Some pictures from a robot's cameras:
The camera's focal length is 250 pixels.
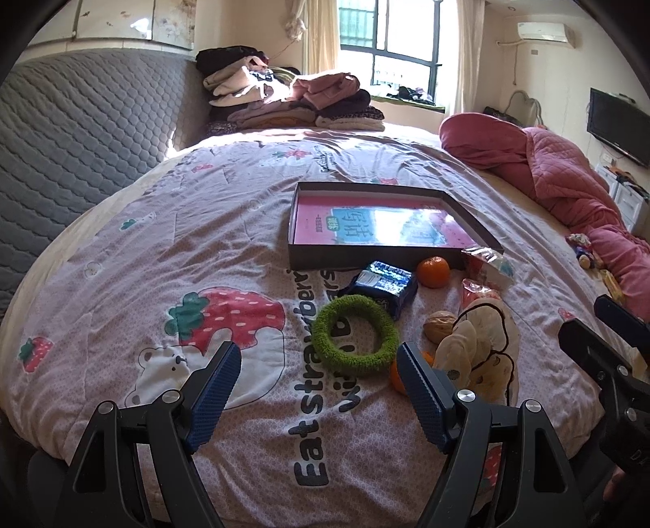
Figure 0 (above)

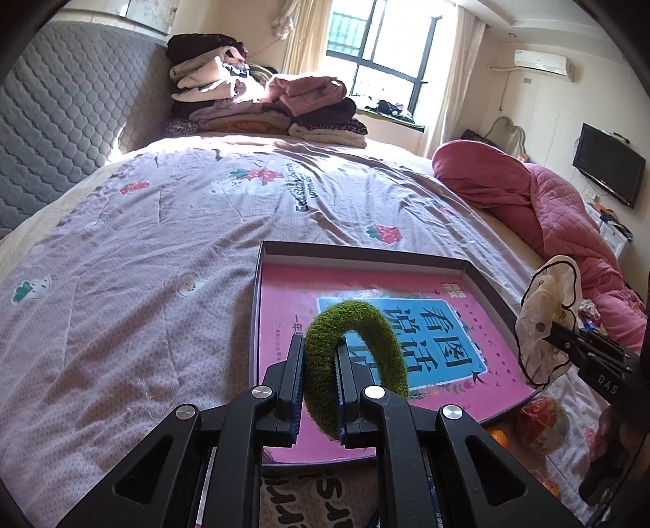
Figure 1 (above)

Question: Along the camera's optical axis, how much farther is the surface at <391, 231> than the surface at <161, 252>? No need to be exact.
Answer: 0.17 metres

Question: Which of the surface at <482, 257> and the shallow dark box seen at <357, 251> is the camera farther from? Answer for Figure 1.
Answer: the surface at <482, 257>

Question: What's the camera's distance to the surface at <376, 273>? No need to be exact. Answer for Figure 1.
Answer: 0.31 metres

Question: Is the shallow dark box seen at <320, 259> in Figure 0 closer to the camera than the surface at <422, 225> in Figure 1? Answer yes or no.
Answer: yes

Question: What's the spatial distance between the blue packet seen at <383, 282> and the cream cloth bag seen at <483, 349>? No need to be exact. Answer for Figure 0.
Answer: 0.11 metres

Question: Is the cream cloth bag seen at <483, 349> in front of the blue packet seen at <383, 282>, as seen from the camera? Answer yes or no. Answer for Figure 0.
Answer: yes

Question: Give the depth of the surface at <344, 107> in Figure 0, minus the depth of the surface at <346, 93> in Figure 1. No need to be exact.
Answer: 0.16 metres

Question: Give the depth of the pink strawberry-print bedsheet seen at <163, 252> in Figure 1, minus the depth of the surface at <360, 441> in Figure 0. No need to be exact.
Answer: 0.11 metres

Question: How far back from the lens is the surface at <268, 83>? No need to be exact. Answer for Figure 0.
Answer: 1.05 metres

